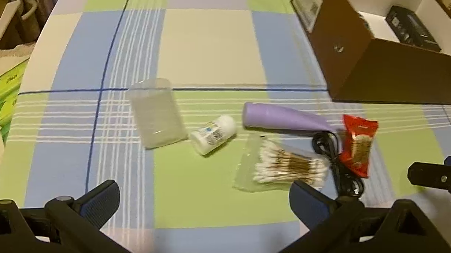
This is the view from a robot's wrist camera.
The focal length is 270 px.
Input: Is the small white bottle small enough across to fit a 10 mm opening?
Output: no
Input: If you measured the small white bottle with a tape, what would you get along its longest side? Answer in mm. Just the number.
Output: 53
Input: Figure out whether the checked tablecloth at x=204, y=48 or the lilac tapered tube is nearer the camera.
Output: lilac tapered tube
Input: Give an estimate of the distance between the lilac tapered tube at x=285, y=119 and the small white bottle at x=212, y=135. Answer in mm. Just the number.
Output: 90
